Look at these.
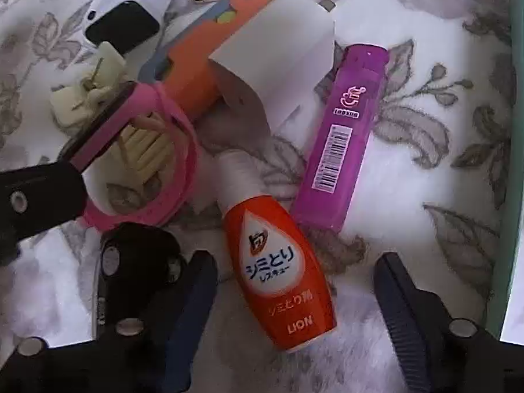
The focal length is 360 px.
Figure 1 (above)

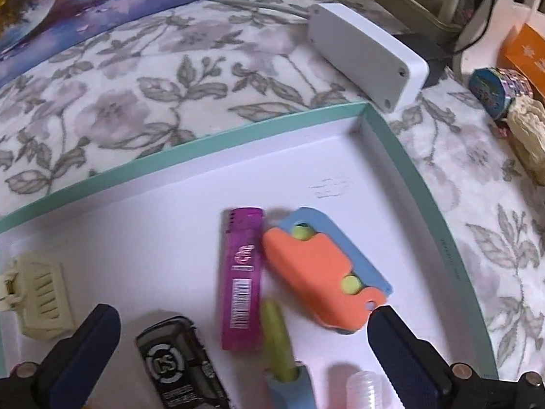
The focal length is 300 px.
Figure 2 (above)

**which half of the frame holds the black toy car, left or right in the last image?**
left

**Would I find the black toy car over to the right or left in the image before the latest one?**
left

